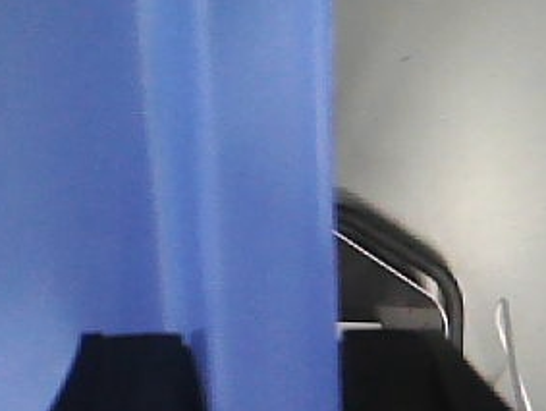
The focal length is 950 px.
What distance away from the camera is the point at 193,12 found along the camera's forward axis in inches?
4.44

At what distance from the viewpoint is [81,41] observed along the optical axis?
0.14m

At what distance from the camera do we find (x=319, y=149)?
0.10 meters

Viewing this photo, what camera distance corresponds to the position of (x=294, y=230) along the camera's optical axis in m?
0.10

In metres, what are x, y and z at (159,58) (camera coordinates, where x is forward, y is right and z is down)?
(0.154, -0.019, -0.024)

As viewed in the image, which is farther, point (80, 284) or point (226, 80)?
point (80, 284)

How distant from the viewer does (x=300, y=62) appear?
0.10 meters

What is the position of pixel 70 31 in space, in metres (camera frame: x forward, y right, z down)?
(0.133, -0.029, -0.025)

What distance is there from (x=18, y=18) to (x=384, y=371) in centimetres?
7.0

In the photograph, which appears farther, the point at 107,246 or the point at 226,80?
the point at 107,246

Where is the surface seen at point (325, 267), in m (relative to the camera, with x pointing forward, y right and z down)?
(0.102, 0.006, 0.007)

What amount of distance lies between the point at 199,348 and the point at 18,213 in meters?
0.05

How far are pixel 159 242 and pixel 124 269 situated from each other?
0.036 feet

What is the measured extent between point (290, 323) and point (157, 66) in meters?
0.07

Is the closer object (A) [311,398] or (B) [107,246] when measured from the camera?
(A) [311,398]

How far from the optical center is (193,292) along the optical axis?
14.1 centimetres

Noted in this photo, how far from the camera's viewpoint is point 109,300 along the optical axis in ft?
0.50

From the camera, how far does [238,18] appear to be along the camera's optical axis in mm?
98

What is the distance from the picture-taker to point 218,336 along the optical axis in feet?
0.33

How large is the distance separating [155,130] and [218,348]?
6.4 cm
